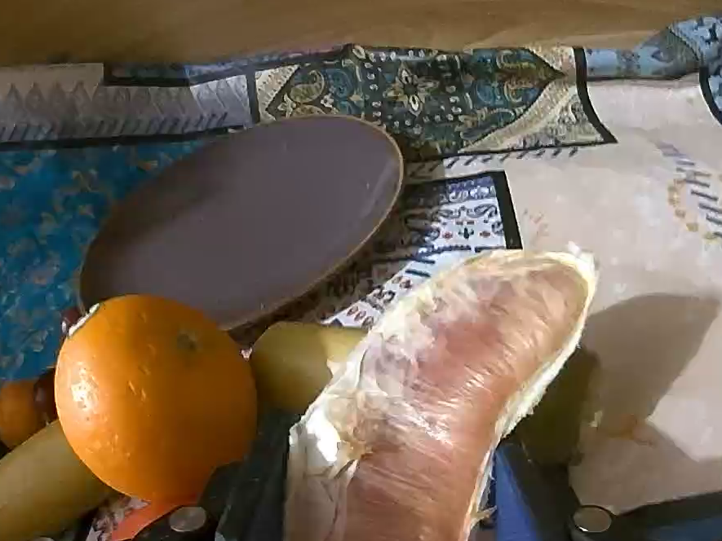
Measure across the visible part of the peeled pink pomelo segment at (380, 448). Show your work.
Real size ~ 4.0 cm
Opposite edges: (305, 415), (480, 493)
Size in pixels = sqrt((480 - 305)**2 + (493 - 415)**2) = 192 px
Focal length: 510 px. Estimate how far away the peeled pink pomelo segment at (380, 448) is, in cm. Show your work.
Distance from the camera = focal length * real size / size in pixels = 510 * 4.0 / 192 = 10.6 cm
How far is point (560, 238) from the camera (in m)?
0.216
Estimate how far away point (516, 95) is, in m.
0.320
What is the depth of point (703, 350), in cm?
15.3
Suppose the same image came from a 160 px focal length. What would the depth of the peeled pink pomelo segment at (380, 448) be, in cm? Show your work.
Distance from the camera = focal length * real size / size in pixels = 160 * 4.0 / 192 = 3.3 cm
